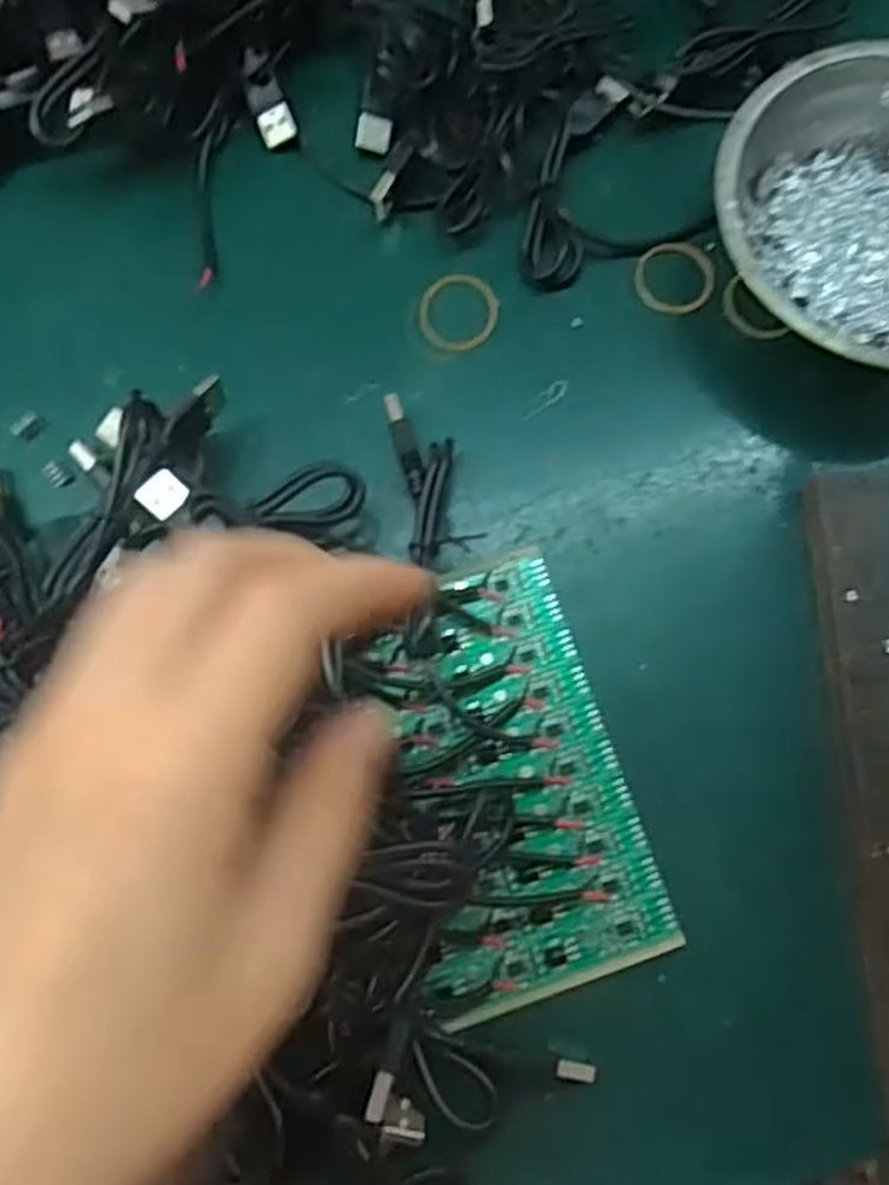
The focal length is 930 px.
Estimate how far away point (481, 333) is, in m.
0.348
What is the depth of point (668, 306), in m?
0.353
